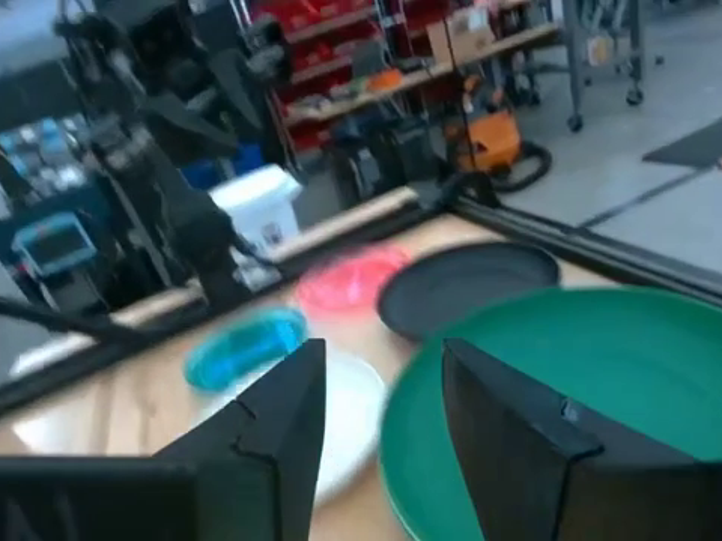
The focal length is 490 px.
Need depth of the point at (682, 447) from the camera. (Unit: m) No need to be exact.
Looks like 0.30 m.
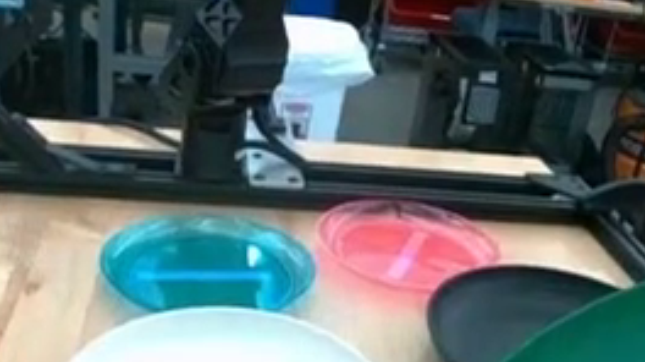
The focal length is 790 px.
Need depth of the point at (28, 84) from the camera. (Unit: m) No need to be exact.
Looks like 3.02 m.
